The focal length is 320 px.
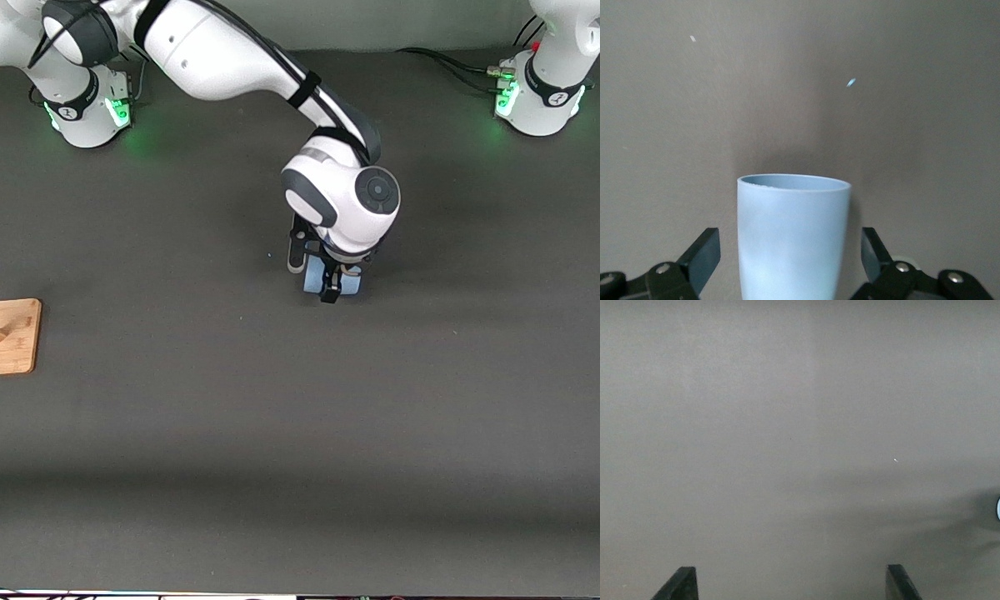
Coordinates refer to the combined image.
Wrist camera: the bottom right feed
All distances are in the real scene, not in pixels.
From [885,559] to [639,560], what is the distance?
0.46m

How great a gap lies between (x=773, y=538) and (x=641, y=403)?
1.066ft

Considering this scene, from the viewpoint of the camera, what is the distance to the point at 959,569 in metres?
0.61

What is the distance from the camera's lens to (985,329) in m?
0.55

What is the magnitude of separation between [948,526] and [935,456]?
0.14m

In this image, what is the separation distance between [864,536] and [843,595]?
0.413 feet

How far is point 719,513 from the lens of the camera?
581 millimetres

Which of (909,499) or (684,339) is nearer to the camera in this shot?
(684,339)

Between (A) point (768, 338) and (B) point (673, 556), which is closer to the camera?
(A) point (768, 338)

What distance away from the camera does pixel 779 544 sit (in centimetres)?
59.3

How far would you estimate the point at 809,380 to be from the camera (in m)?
0.55

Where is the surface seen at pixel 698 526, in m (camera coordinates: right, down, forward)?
(-0.183, 0.137, 0.584)

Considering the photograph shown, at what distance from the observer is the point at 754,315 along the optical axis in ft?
1.76

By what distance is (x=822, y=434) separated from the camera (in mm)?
566

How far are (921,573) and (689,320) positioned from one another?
0.61m

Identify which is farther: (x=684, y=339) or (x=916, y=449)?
(x=916, y=449)

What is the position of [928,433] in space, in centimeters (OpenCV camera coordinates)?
(23.0, -3.0, 57.1)

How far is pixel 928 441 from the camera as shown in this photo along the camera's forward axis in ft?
1.88

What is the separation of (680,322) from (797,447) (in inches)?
10.90

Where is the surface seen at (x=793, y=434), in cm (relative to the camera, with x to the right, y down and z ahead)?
(-1.0, -2.7, 56.5)

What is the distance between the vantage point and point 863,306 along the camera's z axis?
53.8 centimetres
